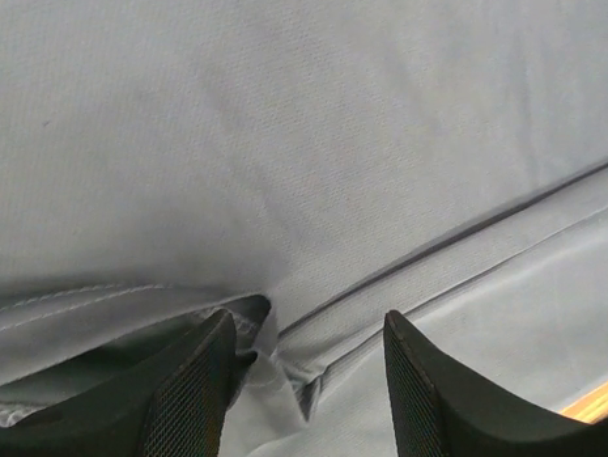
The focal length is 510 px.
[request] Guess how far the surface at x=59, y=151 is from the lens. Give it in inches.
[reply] 5.6 in
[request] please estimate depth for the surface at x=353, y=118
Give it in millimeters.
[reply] 165 mm
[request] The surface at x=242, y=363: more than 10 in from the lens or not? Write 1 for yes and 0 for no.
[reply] 0
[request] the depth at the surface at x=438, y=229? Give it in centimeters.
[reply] 19.1 cm
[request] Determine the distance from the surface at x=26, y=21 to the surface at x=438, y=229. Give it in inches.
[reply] 5.6 in
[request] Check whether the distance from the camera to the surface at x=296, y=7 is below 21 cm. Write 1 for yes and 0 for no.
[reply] 1
